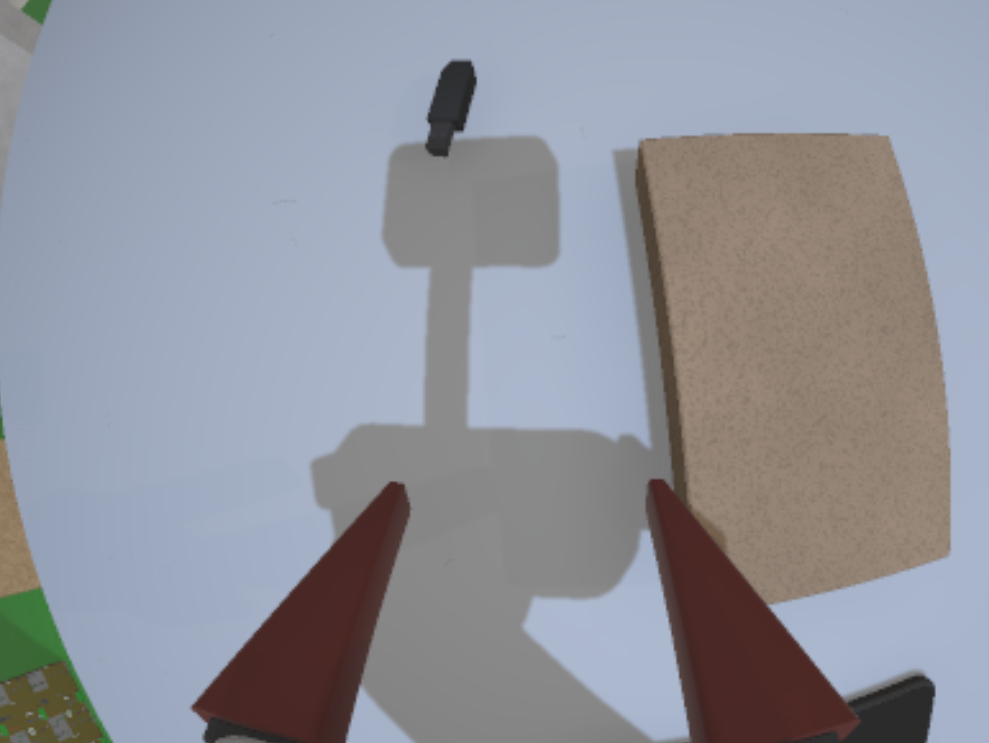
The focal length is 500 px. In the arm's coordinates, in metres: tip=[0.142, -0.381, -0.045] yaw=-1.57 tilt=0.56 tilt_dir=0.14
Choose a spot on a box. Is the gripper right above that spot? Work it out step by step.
Box: pixel (798, 354)
Where the gripper would land: (538, 483)
Offset right in the image ≈ 0.077 m
Offset up in the image ≈ 0.036 m
Image right, in the arm's axes = (cos(yaw), sin(yaw)) = (cos(-1.57), sin(-1.57)) = (0.001, -1.000)
Image up, in the arm's axes = (-sin(yaw), cos(yaw)) = (1.000, 0.001)
Move = offset right × image right + offset up × image up = 0.077 × (0.001, -1.000) + 0.036 × (1.000, 0.001) = (0.036, -0.077) m
New position = tip + move = (0.142, -0.381) + (0.036, -0.077) = (0.178, -0.458) m
Length of the move = √(0.036² + (-0.077)²) = 0.085 m
Lined up (within 0.02 m)? 0.085 ≥ 0.02, so no
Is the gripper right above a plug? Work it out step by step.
Plug: pixel (449, 106)
Where the gripper would land: (538, 483)
Offset right in the image ≈ -0.029 m
Offset up in the image ≈ 0.136 m
Image right, in the arm's axes = (cos(yaw), sin(yaw)) = (cos(-1.57), sin(-1.57)) = (0.001, -1.000)
Image up, in the arm's axes = (-sin(yaw), cos(yaw)) = (1.000, 0.001)
Move = offset right × image right + offset up × image up = -0.029 × (0.001, -1.000) + 0.136 × (1.000, 0.001) = (0.136, 0.029) m
New position = tip + move = (0.142, -0.381) + (0.136, 0.029) = (0.278, -0.352) m
Length of the move = √(0.136² + 0.029²) = 0.139 m
Lined up (within 0.02 m)? 0.139 ≥ 0.02, so no
